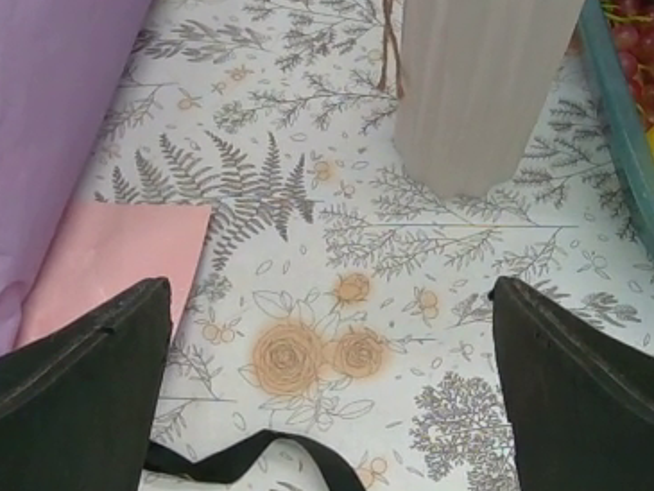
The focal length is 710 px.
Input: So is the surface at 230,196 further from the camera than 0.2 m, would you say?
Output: yes
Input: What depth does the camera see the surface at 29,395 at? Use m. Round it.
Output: 0.09 m
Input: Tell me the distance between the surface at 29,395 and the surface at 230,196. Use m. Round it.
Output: 0.37 m
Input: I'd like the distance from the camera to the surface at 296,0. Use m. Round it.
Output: 0.50 m
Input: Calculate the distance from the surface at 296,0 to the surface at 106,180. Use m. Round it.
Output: 0.19 m
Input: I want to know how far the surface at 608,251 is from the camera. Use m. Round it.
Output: 0.42 m
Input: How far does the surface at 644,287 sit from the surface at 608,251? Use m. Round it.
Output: 0.03 m
